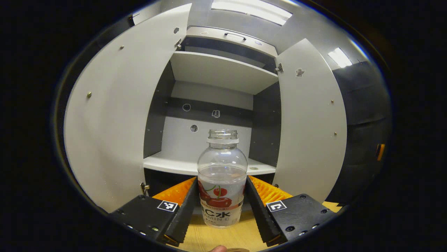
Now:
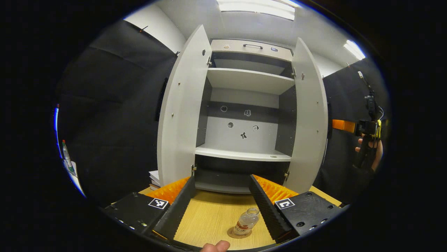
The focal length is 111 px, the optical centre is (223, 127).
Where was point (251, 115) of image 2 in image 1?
[220, 117]
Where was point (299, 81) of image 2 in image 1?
[289, 78]
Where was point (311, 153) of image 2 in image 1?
[309, 163]
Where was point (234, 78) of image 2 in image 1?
[205, 68]
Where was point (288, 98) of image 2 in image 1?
[268, 98]
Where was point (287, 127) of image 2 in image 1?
[265, 132]
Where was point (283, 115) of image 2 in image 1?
[259, 118]
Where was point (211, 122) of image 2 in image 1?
[169, 124]
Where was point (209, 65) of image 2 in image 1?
[177, 48]
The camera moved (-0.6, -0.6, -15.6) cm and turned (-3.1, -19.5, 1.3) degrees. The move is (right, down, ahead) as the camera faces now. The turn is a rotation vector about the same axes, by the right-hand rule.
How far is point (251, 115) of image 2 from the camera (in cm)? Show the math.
In image 1: (220, 117)
Lens distortion: small
Without the rotation = (220, 117) rotated by (3.1, 19.5, -1.3) degrees = (259, 110)
Disparity in x = 259 - 251 = 8 px, too small to triangulate
Estimated depth ≈ 70.6 cm
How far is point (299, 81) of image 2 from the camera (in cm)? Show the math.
In image 1: (289, 78)
Lens distortion: too large to triangulate
Estimated depth ≈ 40.2 cm
